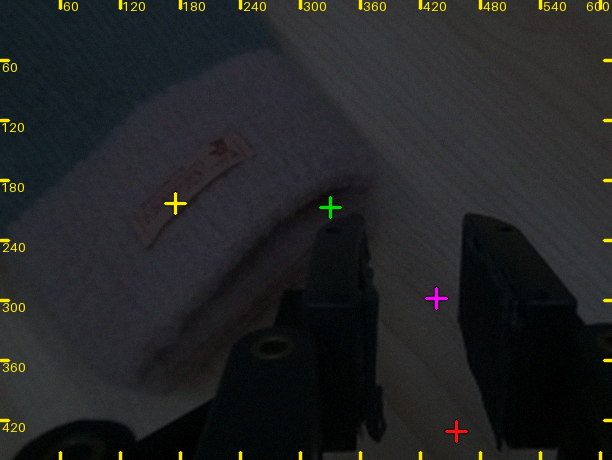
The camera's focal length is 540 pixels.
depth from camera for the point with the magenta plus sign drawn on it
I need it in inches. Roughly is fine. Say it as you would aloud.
Six inches

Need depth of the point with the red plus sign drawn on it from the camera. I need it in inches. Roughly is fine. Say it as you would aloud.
Five inches

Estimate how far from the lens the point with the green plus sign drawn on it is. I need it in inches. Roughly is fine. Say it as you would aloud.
Five inches

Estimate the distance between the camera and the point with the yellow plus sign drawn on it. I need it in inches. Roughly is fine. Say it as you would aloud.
Five inches

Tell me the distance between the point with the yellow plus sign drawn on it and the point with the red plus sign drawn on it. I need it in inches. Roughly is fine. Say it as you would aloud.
Four inches

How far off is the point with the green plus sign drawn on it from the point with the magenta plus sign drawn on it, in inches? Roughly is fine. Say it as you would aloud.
Two inches

